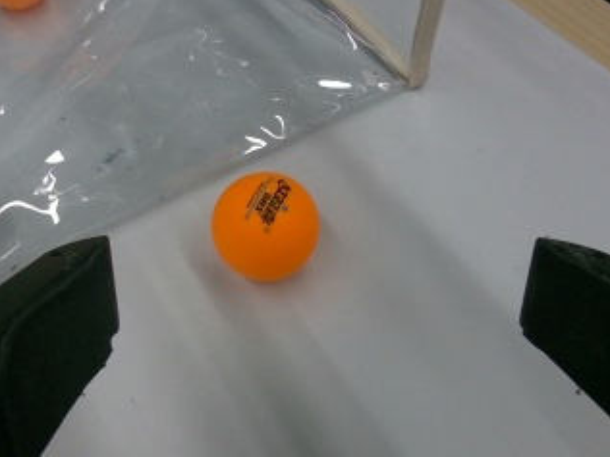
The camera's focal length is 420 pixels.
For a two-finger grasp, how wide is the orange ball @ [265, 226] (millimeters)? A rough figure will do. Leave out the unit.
37
